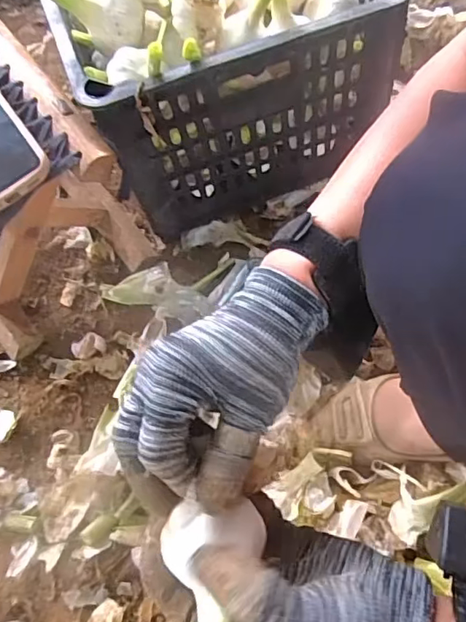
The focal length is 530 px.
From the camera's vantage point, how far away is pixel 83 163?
43.1 centimetres

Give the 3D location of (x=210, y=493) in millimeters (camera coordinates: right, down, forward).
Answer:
(-10, 89, 266)

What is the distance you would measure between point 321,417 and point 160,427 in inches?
12.40

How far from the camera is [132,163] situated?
512 mm

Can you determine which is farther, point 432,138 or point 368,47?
point 368,47

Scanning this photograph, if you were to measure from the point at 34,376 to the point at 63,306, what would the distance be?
0.08 m

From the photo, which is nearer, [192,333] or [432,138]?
[432,138]

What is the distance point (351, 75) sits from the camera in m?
0.49

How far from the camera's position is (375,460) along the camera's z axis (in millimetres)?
505

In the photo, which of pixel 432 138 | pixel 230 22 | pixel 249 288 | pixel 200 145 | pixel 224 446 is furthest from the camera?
pixel 200 145

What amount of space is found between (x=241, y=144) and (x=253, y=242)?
122mm

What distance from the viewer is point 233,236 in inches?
24.62

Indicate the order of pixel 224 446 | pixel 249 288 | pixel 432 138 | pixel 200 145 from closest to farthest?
pixel 432 138 < pixel 224 446 < pixel 249 288 < pixel 200 145

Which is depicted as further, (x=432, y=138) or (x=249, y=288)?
(x=249, y=288)

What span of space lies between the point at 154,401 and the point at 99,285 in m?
0.38

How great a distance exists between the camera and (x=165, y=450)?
258 mm

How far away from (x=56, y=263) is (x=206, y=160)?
227 millimetres

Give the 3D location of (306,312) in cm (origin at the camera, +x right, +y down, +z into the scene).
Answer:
(4.0, 0.0, 28.2)

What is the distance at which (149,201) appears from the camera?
1.850ft

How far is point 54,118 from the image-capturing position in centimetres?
44.7

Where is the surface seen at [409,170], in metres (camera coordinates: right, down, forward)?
(0.066, -0.053, 0.191)

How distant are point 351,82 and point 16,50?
0.31 metres

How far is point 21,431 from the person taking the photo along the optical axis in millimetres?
571
